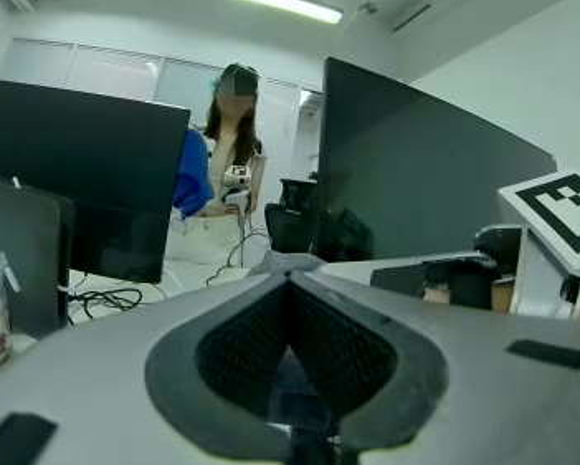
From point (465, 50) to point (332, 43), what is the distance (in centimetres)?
163.0

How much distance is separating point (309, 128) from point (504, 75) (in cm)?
236.3

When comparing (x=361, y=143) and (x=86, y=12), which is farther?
(x=86, y=12)

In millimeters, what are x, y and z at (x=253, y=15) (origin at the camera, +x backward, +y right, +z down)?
(-2266, -455, -2624)

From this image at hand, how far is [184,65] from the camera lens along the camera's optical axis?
88.53 inches

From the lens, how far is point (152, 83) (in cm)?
221.8

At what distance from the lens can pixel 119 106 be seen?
414 mm

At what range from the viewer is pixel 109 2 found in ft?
5.847

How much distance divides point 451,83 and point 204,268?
254.4cm

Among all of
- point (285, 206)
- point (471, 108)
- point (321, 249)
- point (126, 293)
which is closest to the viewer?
point (321, 249)

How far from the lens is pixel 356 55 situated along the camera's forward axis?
2.681 meters

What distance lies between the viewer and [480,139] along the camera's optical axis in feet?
0.954

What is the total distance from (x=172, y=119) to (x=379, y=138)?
43.0 cm

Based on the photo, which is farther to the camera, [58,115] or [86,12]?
[86,12]

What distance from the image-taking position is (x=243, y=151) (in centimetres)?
92.1

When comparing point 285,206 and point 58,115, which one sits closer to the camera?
point 58,115

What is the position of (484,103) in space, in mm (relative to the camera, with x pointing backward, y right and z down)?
(-1545, 1628, -928)

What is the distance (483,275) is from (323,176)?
13.8 centimetres

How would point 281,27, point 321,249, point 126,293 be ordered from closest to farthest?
point 321,249
point 126,293
point 281,27

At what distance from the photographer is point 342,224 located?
0.718 ft

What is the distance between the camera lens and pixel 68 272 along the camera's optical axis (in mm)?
355

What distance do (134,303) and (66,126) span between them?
431 mm

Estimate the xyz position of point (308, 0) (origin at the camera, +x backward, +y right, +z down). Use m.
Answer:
(-1.628, 0.191, -2.091)
